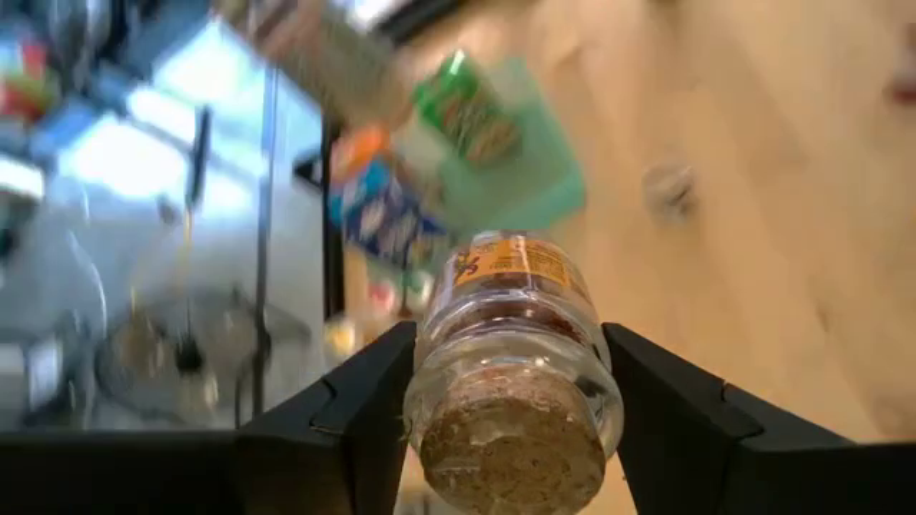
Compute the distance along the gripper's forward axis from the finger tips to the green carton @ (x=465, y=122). 42.6 centimetres or so.
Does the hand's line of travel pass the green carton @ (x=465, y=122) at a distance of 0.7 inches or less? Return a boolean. False
